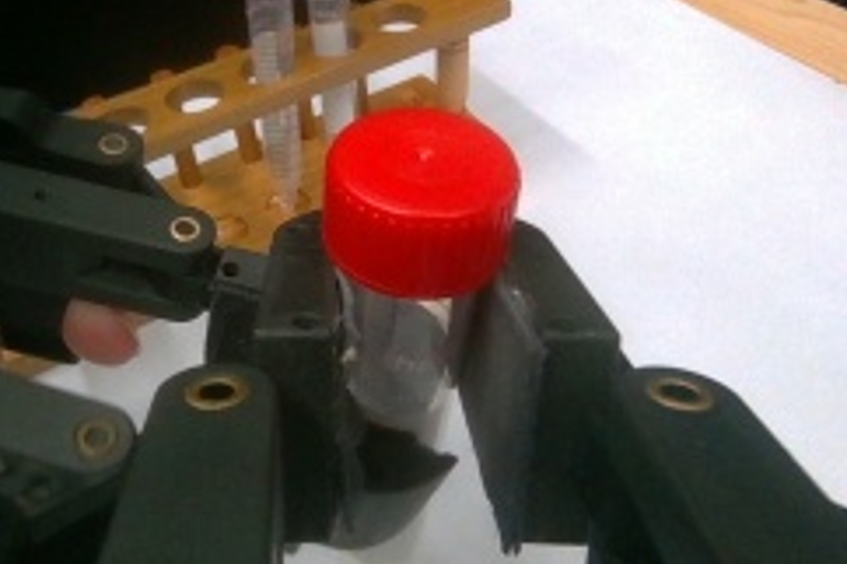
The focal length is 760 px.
> Width of the red cap at pixel (418, 166) please. (Unit: centimetres) Answer in a sentence.
The red cap at pixel (418, 166) is approximately 1.8 centimetres in width.
